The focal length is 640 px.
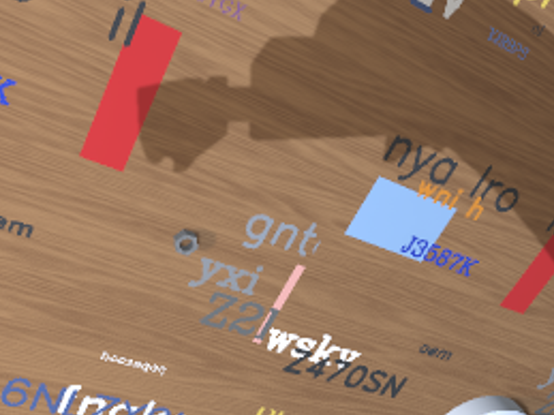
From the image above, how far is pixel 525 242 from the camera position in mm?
463

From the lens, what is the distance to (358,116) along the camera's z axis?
14.97 inches

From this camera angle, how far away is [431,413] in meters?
0.517

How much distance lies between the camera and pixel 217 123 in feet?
1.165

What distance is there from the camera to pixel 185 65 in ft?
1.103

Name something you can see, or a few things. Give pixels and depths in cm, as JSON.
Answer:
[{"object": "nut", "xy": [185, 236], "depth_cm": 37.1}]

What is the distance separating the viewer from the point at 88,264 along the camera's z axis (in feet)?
1.205

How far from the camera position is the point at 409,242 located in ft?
1.419
